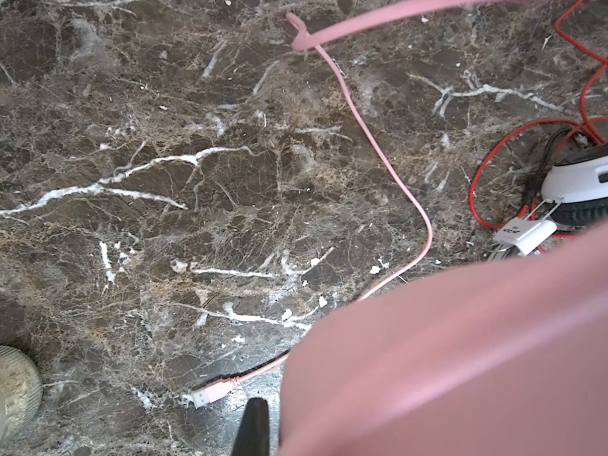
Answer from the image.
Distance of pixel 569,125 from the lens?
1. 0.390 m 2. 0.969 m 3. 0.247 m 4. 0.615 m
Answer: 1
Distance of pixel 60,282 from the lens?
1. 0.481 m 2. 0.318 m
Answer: 2
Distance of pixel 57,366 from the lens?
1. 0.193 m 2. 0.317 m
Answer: 2
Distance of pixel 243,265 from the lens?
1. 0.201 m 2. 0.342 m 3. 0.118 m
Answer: 2
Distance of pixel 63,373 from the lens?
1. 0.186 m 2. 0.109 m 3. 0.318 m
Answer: 3
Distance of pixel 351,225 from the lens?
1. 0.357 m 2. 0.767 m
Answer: 1
